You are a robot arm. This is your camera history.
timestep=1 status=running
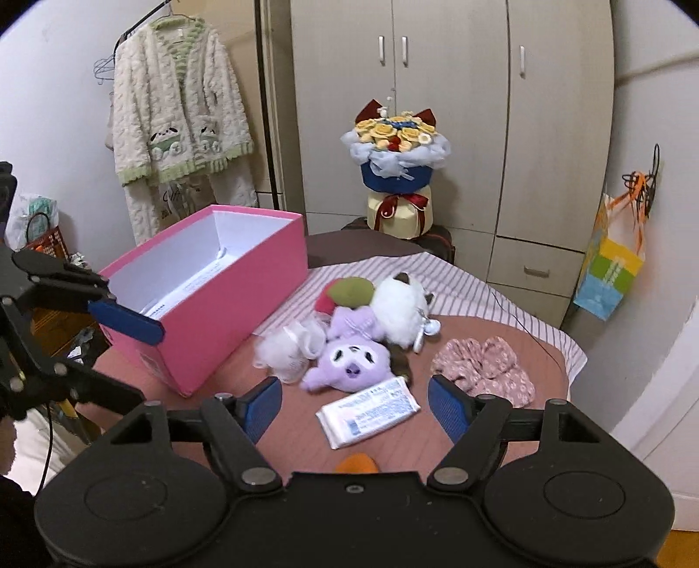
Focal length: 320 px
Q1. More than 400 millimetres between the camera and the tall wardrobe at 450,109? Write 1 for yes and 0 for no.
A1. 1

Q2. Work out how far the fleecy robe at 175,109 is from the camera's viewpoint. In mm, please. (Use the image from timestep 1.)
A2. 852

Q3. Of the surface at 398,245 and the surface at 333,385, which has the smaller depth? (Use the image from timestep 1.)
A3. surface at 333,385

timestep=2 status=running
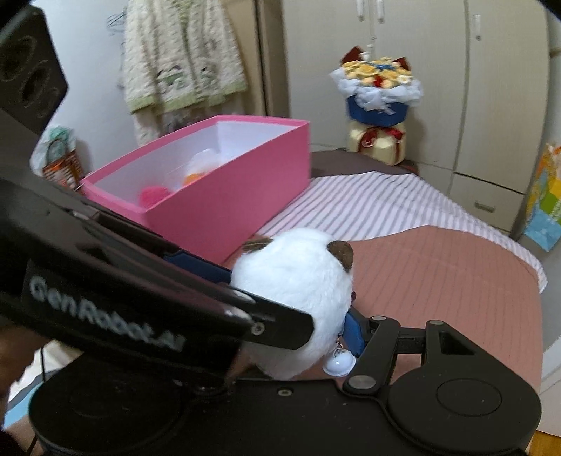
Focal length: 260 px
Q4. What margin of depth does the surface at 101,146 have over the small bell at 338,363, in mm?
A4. 1063

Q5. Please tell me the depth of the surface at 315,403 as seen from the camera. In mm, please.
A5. 52

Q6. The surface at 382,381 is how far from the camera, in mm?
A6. 57

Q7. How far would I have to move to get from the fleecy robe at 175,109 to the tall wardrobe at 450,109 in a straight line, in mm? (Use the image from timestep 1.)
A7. 919

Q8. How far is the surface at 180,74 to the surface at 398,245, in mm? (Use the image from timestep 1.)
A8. 1018

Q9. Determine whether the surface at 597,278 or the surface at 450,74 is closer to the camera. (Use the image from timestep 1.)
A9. surface at 597,278

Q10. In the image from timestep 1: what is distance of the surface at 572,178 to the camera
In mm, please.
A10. 794

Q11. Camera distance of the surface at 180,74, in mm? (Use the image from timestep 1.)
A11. 814

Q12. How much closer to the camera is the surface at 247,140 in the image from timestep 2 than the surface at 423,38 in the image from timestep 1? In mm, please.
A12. 265

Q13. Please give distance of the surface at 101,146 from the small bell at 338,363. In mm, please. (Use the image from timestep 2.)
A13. 1667

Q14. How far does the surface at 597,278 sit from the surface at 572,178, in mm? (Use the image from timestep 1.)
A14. 440

